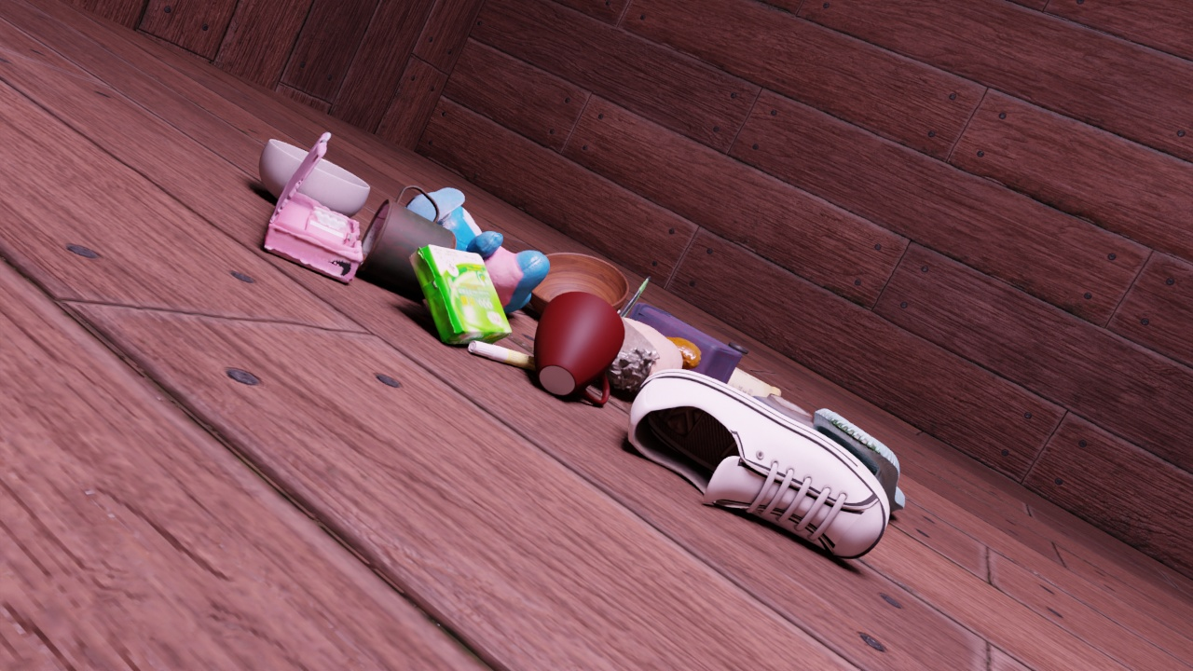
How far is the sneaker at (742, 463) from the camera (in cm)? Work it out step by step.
Opposite edges: (631, 405), (888, 522)
Real size across the view: about 24.4 cm
Size in the image = sqrt((888 - 631)^2 + (522 - 405)^2) = 282 px
Focal length: about 860 px
Depth = focal length * real size / size in the image = 860 * 24.4 / 282 = 74.4 cm
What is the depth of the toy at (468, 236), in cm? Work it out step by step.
Opposite edges: (418, 195), (523, 307)
Real size across the view: about 18.8 cm
Size in the image = sqrt((523 - 418)^2 + (307 - 195)^2) = 154 px
Depth = focal length * real size / size in the image = 860 * 18.8 / 154 = 105.0 cm
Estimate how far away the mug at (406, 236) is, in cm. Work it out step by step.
Opposite edges: (426, 192), (368, 279)
Real size across the view: about 11.1 cm
Size in the image = sqrt((426 - 368)^2 + (279 - 192)^2) = 105 px
Depth = focal length * real size / size in the image = 860 * 11.1 / 105 = 90.9 cm
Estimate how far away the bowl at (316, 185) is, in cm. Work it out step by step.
Opposite edges: (259, 159), (365, 202)
Real size across the view: about 14.2 cm
Size in the image = sqrt((365 - 259)^2 + (202 - 159)^2) = 114 px
Depth = focal length * real size / size in the image = 860 * 14.2 / 114 = 107.1 cm
